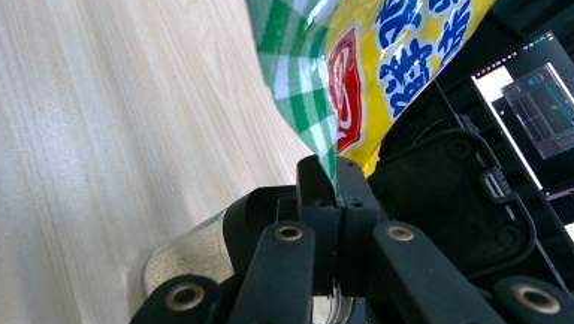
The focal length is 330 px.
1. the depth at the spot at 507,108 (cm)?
I'd say 150.5 centimeters.
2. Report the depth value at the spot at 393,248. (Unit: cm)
Its depth is about 6.6 centimeters.
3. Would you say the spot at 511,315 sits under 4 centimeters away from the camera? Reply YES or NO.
NO
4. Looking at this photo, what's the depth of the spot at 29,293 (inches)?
5.2 inches, roughly.
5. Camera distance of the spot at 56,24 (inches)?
7.8 inches, roughly.
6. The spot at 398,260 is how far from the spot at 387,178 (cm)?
Straight line: 12.7 centimeters.
